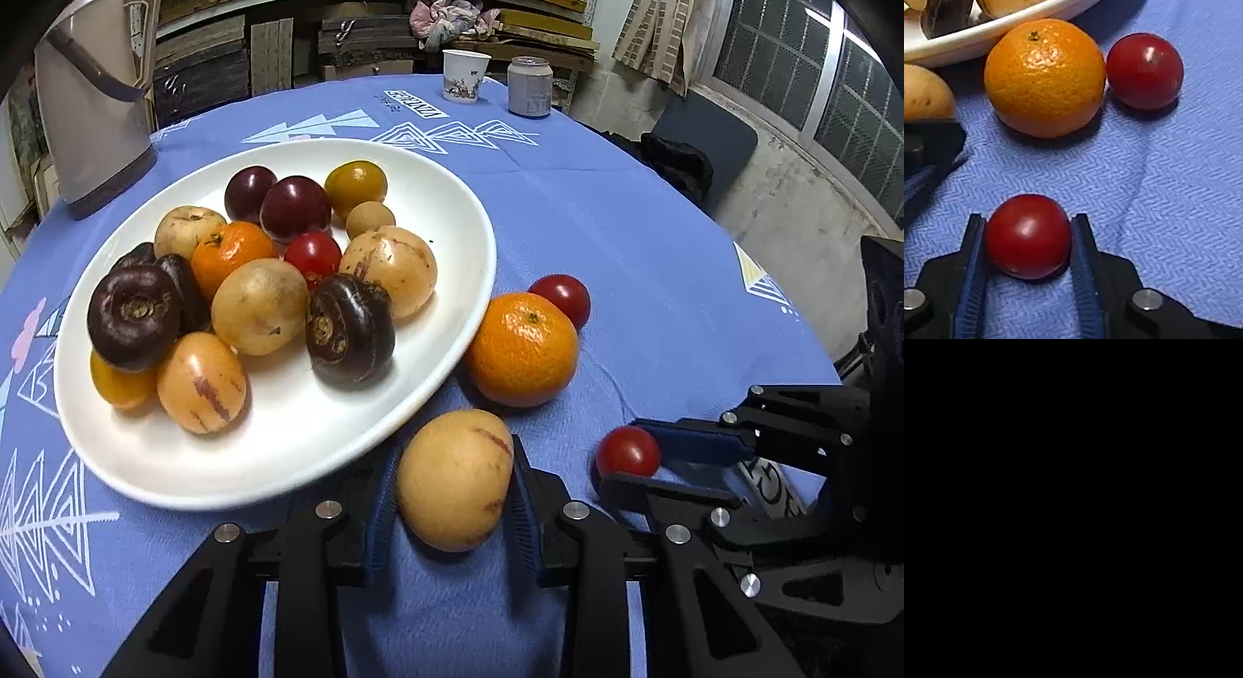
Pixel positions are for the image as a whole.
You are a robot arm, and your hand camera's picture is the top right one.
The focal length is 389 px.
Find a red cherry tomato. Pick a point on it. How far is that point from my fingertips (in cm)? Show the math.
Where the fingertips would meet: pixel (1029, 237), depth ≈ 12.9 cm
Red cherry tomato: pixel (1028, 236), depth ≈ 11.0 cm
Ahead = object depth − fingertip depth = 11.0 − 12.9 = -1.9 cm
Right of the fingertips ≈ 0.0 cm
Down from the fingertips ≈ -0.6 cm
Distance = √(ahead² + right² + down²) = √((-1.9)² + 0.0² + (-0.6)²) = 2.0 cm
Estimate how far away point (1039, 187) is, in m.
0.145
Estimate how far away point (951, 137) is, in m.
0.144
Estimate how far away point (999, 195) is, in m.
0.146
